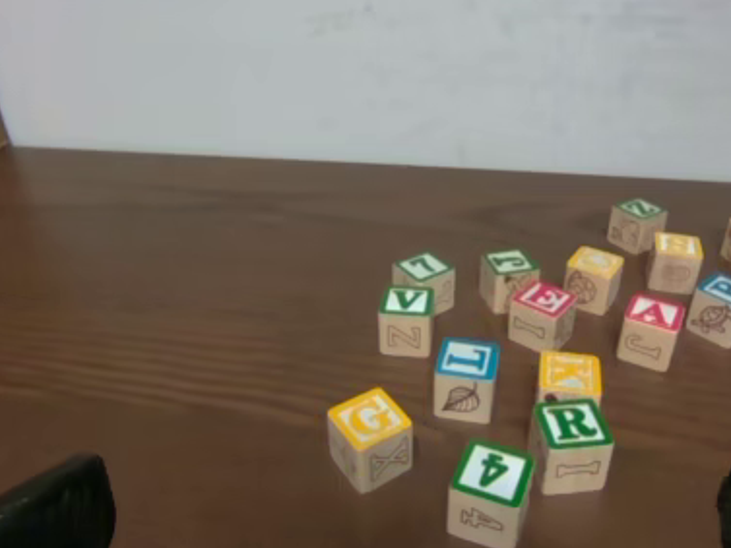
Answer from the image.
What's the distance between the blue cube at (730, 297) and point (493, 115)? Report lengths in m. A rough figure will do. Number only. 0.29
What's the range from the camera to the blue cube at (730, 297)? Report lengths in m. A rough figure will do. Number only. 0.36
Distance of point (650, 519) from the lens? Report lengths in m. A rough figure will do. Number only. 0.27
